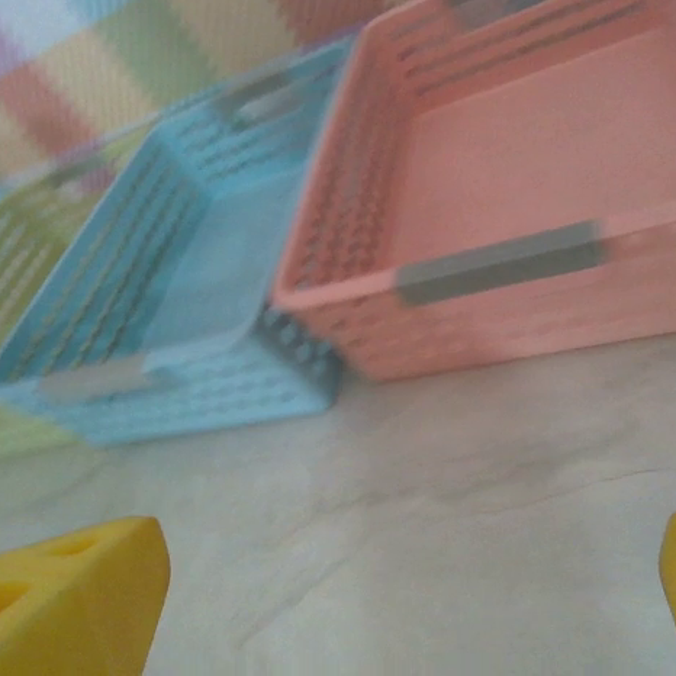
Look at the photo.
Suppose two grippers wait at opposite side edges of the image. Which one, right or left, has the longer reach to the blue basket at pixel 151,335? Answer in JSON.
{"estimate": "right"}
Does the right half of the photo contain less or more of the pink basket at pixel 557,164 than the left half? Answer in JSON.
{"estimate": "more"}
